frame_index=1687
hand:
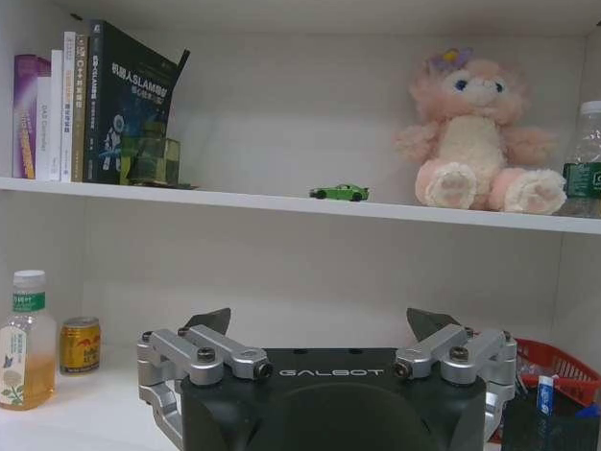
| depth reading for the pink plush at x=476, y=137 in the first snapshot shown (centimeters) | 57.3 |
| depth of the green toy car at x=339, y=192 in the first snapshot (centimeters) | 52.0 |
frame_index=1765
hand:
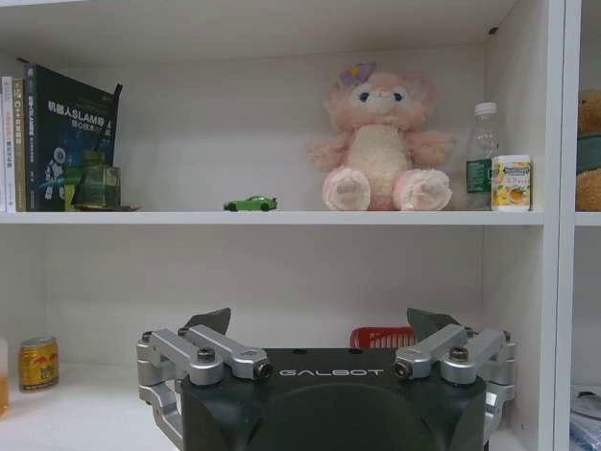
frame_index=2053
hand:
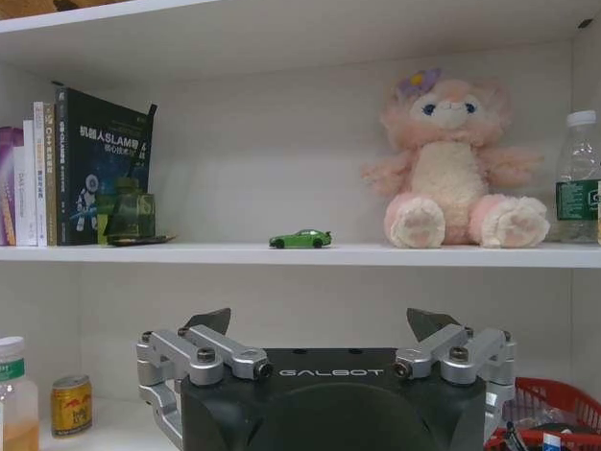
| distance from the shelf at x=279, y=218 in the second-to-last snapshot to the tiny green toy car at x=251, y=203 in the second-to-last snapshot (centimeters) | 5.6 |
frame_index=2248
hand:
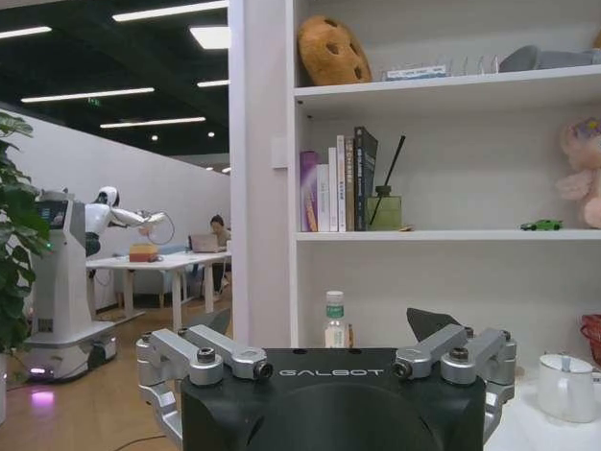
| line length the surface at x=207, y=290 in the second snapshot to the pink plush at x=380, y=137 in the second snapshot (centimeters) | 47.5 |
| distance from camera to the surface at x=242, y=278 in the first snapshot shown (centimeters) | 77.2 |
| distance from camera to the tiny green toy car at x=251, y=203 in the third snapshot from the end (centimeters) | 57.0 |
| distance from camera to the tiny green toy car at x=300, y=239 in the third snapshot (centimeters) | 48.7 |
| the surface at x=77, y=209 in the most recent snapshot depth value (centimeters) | 264.4 |
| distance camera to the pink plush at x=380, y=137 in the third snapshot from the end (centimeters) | 62.9 |
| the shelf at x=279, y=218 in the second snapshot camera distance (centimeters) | 54.4 |
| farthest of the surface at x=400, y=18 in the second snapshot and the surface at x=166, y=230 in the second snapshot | surface at x=166, y=230 in the second snapshot |
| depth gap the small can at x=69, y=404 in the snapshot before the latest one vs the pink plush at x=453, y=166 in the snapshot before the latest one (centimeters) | 13.8 |
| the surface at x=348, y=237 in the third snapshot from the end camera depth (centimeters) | 76.9 |
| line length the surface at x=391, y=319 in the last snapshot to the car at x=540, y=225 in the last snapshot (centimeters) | 46.8 |
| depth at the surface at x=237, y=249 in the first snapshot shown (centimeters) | 77.1 |
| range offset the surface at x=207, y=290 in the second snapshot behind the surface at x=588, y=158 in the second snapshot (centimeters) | 22.2 |
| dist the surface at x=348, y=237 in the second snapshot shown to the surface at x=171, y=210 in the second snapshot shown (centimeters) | 38.4 |
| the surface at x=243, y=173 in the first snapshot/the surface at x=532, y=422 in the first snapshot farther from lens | surface at x=243, y=173 in the first snapshot |
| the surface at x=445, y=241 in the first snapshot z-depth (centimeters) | 71.7 |
